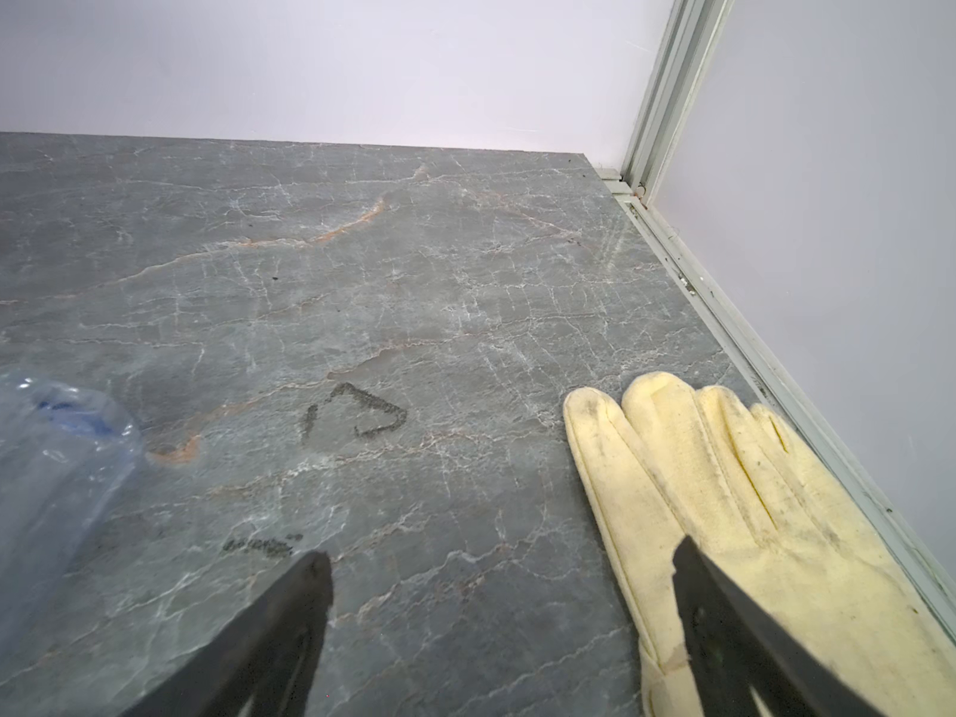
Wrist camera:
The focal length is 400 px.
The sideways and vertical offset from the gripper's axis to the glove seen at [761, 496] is 12.3 centimeters right and 5.6 centimeters down.
